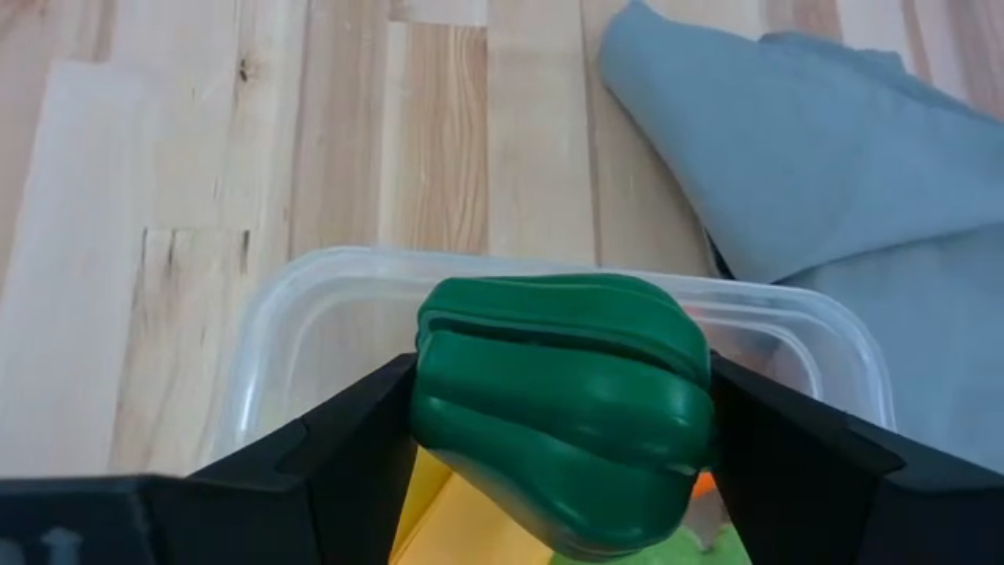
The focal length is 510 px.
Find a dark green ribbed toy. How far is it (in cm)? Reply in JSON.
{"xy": [562, 413], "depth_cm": 7.8}
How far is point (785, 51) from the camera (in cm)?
22.0
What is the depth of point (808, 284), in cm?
17.7
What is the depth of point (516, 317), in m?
0.088
